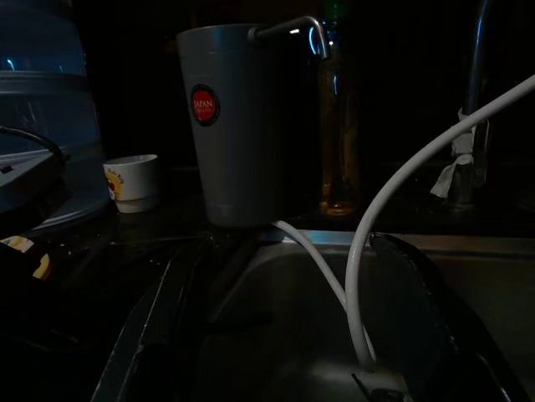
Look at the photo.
<question>How wide should I open the fingers to get around the small white cup (mm)?</question>
<answer>75 millimetres</answer>
